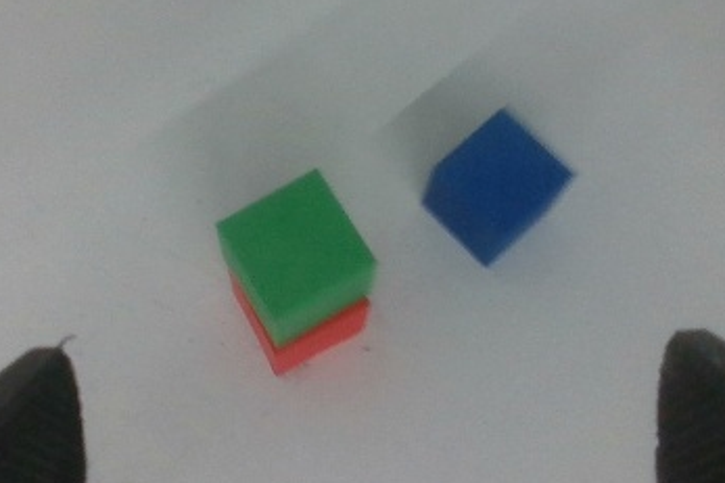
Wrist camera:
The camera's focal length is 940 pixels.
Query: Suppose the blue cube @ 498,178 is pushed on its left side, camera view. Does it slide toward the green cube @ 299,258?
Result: no
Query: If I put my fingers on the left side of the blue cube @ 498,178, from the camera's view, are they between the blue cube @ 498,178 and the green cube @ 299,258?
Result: yes
